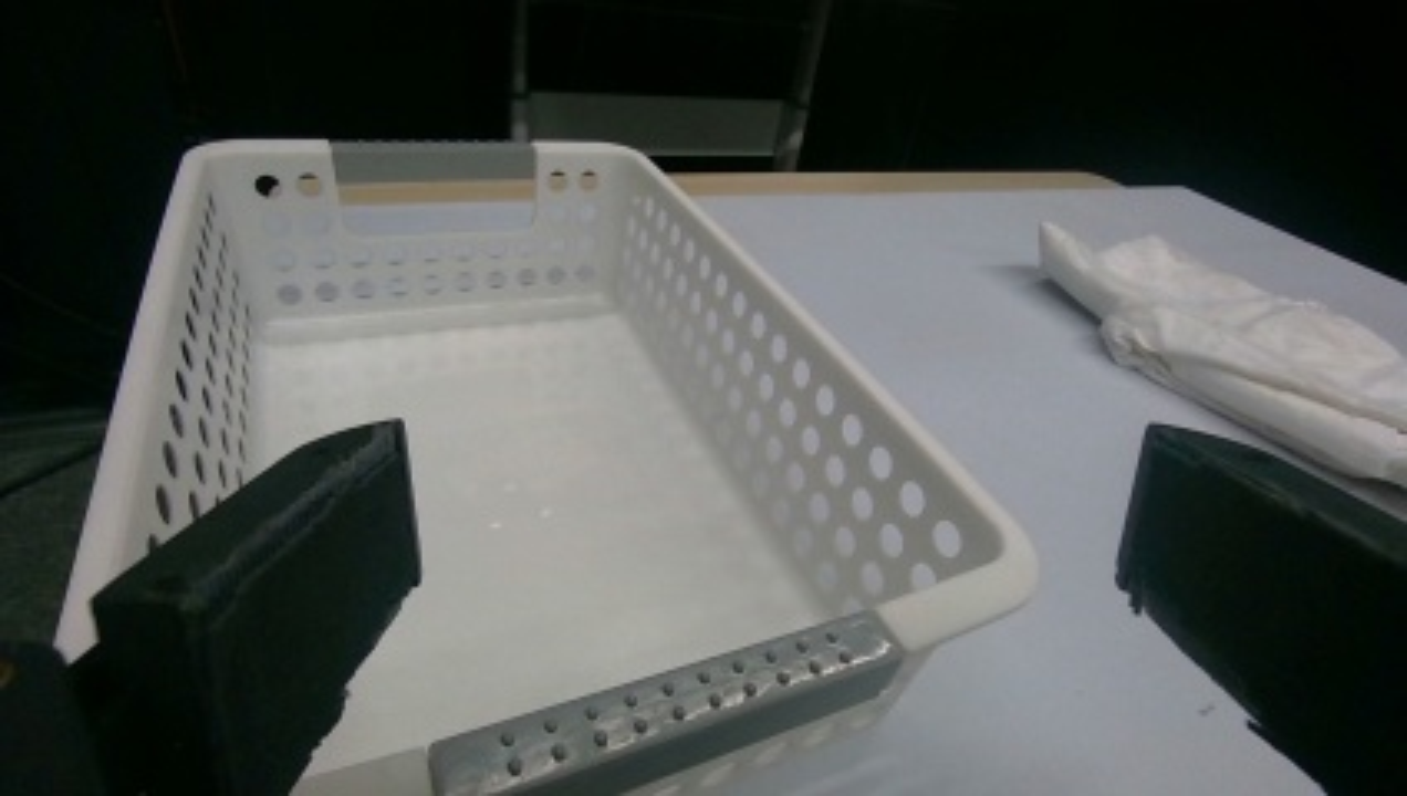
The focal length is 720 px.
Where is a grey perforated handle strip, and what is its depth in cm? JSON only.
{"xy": [370, 160], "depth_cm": 28.4}
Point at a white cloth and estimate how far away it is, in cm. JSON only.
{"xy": [1269, 356], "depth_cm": 35.5}
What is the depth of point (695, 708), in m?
0.120
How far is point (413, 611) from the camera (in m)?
0.211
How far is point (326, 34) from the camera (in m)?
1.347
